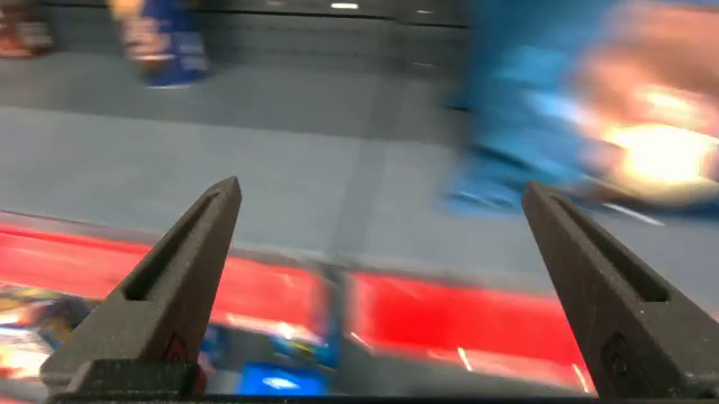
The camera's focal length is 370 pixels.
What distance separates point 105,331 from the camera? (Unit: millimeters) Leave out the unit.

67

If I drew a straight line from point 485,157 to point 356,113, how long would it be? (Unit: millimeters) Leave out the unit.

150

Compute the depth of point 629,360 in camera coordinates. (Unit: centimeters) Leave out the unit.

7.4

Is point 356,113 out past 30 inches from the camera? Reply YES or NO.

NO

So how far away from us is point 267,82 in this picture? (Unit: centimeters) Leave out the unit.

40.8

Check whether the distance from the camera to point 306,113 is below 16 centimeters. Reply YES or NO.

NO

